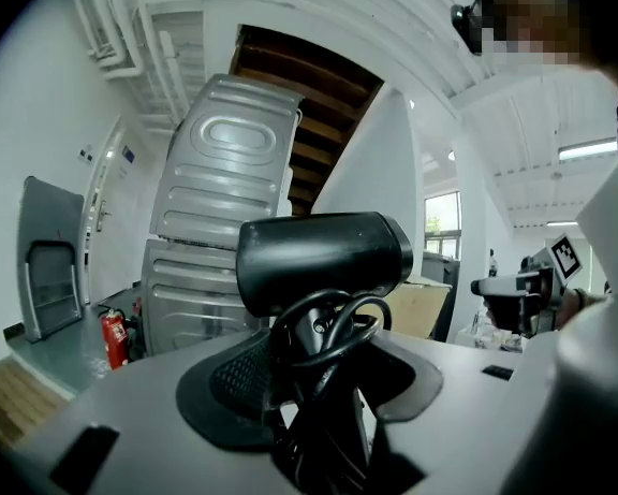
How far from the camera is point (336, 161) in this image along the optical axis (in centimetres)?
173.0

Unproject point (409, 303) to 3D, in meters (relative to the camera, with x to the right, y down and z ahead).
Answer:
(0.362, 0.199, 0.513)

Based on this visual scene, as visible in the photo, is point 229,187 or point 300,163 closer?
point 229,187

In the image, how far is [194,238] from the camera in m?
0.51

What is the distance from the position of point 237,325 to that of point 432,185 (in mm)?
3336

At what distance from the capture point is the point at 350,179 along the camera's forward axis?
169.7 cm

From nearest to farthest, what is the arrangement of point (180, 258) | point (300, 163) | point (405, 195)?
point (180, 258) → point (405, 195) → point (300, 163)

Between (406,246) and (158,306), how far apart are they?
2.431 feet

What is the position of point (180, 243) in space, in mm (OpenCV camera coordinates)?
(-456, -18, 486)

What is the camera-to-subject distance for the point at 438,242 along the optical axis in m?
2.90

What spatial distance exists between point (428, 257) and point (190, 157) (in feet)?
5.00

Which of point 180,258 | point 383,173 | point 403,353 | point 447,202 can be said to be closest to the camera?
point 403,353

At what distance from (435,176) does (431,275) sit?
1910 millimetres

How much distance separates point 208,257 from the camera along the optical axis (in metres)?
0.52

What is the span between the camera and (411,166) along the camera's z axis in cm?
96.1

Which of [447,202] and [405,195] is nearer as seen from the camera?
[405,195]

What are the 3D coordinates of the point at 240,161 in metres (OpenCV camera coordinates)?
(-0.266, -0.340, 0.568)

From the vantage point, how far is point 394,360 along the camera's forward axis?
0.07m

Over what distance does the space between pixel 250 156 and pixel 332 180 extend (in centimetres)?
172.0

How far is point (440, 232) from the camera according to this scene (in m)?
2.80

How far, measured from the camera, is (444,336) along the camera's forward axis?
1.22 meters

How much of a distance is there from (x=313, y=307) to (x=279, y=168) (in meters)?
0.66

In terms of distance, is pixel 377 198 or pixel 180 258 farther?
pixel 377 198
